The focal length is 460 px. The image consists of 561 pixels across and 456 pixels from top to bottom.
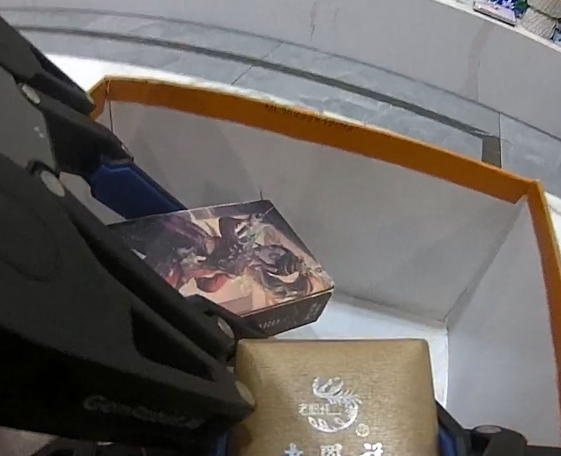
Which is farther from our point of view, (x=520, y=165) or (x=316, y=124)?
(x=520, y=165)

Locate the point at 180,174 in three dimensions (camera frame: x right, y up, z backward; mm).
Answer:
(-51, 28, -229)

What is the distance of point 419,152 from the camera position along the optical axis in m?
0.192

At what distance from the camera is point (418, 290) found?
0.247m

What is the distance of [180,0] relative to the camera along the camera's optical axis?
63.42 inches

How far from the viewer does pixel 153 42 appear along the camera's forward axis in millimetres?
1515

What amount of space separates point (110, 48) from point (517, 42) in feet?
4.469

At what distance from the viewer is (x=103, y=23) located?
1656mm

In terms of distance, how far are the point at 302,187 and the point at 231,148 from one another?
39mm

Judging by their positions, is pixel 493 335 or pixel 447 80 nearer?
pixel 493 335

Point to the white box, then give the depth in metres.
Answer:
(552, 263), 0.154 metres

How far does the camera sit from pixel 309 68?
1.445 metres

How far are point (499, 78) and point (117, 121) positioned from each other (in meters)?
1.467

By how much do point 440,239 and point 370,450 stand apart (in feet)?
0.479

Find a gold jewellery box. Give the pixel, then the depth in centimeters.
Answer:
[337, 429], 9.8 centimeters

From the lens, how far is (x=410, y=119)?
50.53 inches

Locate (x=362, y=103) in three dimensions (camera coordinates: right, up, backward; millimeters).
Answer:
(232, 372, -1312)

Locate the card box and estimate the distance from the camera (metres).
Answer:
(233, 257), 0.164 metres

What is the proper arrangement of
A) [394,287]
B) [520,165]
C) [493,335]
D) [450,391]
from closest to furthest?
[493,335] < [450,391] < [394,287] < [520,165]

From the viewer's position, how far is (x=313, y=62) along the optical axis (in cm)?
148.2
